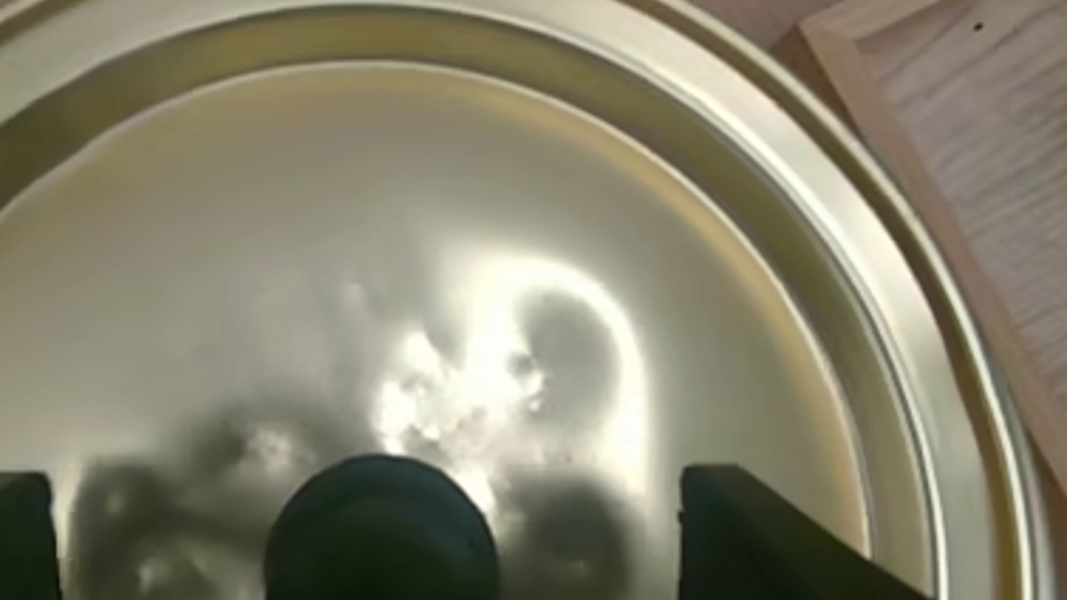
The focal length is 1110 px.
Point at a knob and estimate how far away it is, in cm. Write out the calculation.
Position in the image: (383, 595)
Edge pixels: (264, 597), (499, 597)
Apparent size = 499 - 264 = 235 px
Real size ≈ 2.6 cm
Distance from the camera = focal length × real size / apparent size = 1110 × 2.6 / 235 = 12.3 cm
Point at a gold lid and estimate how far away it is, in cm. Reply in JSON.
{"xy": [411, 244], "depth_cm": 14.7}
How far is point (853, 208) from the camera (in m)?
0.151
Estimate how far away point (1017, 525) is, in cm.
14.4
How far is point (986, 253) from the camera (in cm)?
21.8
